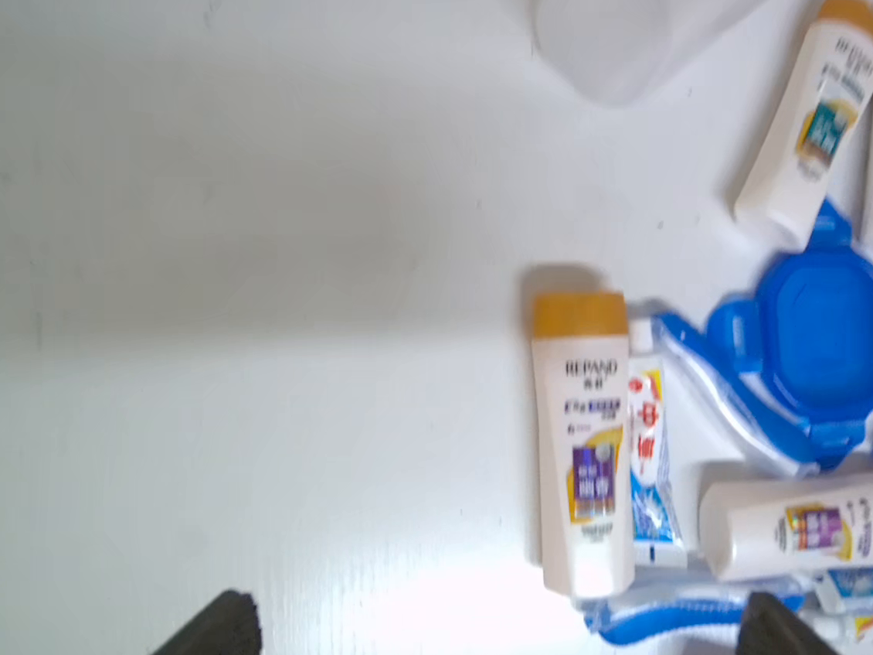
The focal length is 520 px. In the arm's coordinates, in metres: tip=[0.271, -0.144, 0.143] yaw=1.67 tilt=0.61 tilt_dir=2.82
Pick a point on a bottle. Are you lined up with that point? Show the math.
Bottle: at (579, 443)
Spot straight below the gripper: (416, 479)
Error right in the image ≈ 0.067 m
Error up in the image ≈ 0.014 m
Image right, in the arm's axes = (cos(yaw), sin(yaw)) = (cos(1.67), sin(1.67)) = (-0.099, 0.995)
Image up, in the arm's axes = (-sin(yaw), cos(yaw)) = (-0.995, -0.099)
Move = error right × image right + error up × image up = 0.067 × (-0.099, 0.995) + 0.014 × (-0.995, -0.099) = (-0.021, 0.065) m
Target = tip + move = (0.271, -0.144) + (-0.021, 0.065) = (0.250, -0.079) m
Distance to move = √((-0.021)² + 0.065²) = 0.068 m
Lined up (within 0.02 m)? 0.068 ≥ 0.02, so no
